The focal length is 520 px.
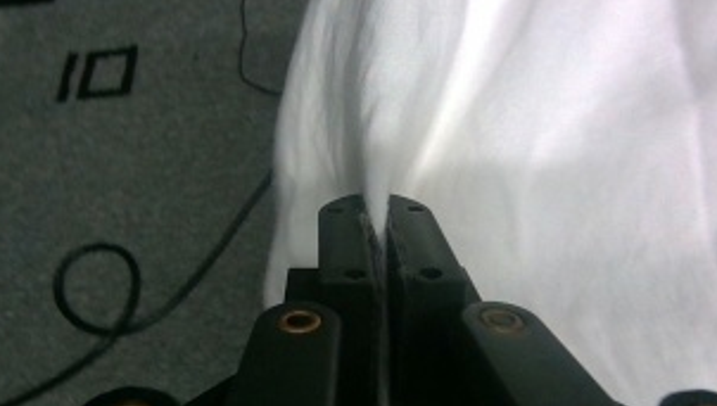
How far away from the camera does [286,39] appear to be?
1011 millimetres

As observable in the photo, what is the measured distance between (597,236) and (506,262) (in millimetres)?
37

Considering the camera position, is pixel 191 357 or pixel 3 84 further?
pixel 3 84

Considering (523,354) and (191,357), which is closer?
(523,354)

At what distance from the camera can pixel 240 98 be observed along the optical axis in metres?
0.944

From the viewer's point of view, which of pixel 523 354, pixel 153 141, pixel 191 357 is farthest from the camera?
pixel 153 141

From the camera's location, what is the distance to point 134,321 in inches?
29.55

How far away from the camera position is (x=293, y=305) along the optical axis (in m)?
0.077

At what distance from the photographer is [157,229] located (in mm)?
822

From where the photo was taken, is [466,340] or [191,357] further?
[191,357]

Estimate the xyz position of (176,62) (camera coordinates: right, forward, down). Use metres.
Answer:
(-0.356, 0.996, -0.274)

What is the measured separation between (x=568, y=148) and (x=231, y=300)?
0.653 m

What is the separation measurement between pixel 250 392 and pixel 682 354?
0.177 metres

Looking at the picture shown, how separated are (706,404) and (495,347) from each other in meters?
0.024

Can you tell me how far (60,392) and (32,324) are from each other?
0.399 ft

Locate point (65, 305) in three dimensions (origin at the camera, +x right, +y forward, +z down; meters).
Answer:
(-0.455, 0.761, 0.158)

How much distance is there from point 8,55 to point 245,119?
21.98 inches

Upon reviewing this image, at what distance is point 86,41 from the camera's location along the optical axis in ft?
3.400

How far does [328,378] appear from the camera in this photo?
62 mm

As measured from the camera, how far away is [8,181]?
87.9cm

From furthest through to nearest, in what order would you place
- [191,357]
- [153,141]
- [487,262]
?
[153,141], [191,357], [487,262]

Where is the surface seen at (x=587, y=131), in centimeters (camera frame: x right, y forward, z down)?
(8.8, 20.5, -2.7)

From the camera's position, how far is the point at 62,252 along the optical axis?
2.644ft
